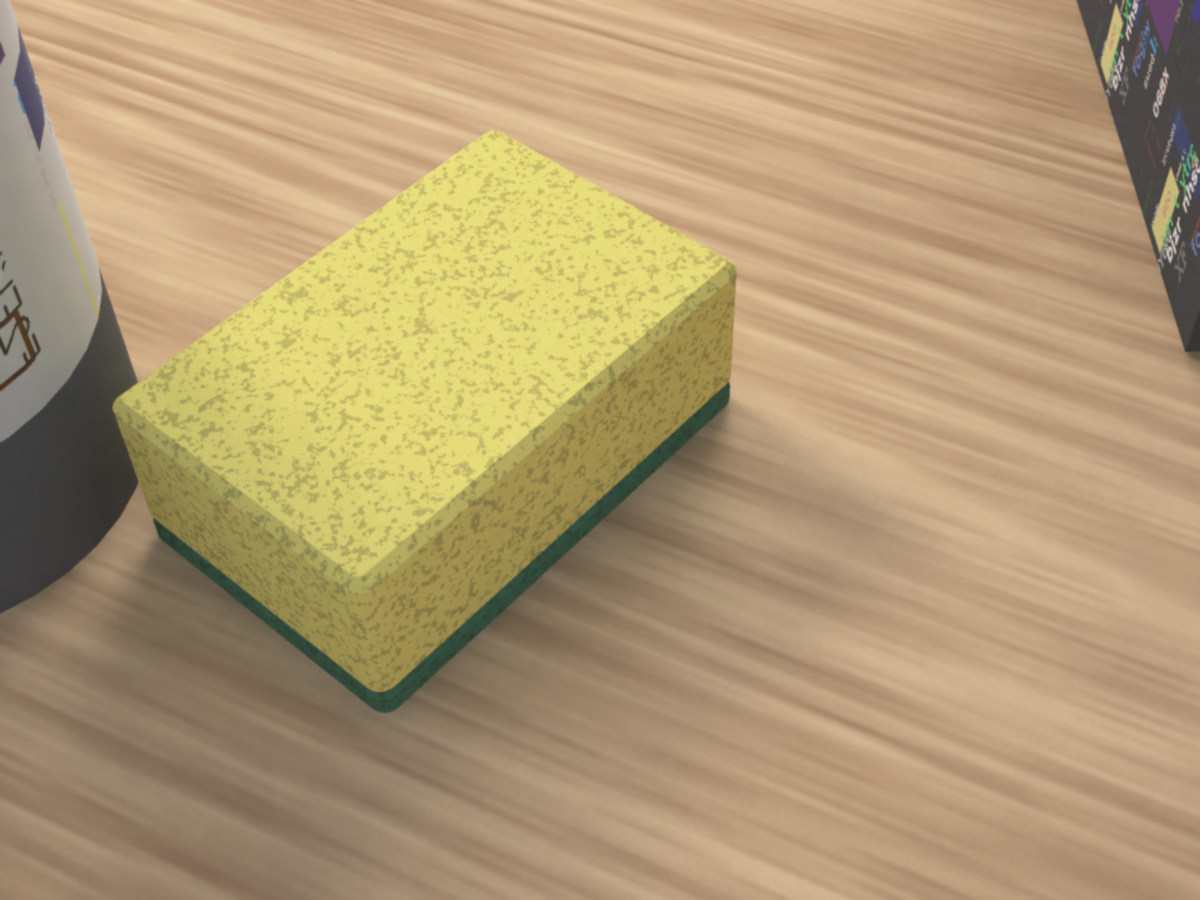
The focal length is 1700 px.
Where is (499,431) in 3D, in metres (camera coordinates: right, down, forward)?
(-0.017, -0.003, 0.295)

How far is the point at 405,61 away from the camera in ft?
1.404

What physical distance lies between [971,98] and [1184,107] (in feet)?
0.225

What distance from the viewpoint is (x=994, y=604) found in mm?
317

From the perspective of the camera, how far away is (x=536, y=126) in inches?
16.16

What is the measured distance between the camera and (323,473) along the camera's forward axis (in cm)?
29.0

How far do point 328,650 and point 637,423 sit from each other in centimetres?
7.1

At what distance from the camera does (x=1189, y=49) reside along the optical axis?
1.151 ft

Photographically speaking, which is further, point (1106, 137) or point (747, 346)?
point (1106, 137)

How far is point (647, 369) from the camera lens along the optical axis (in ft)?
1.027

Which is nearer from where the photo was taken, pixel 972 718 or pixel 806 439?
pixel 972 718

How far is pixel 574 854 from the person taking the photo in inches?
11.26

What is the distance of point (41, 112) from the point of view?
0.944 feet

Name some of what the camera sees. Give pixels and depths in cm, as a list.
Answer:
- sponge [433, 411]: 29.8 cm

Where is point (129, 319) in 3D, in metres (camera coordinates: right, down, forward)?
(-0.103, -0.028, 0.371)

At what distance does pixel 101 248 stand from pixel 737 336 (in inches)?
5.75

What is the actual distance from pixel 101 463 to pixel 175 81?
140 millimetres

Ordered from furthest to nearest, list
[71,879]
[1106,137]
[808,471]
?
[1106,137], [808,471], [71,879]
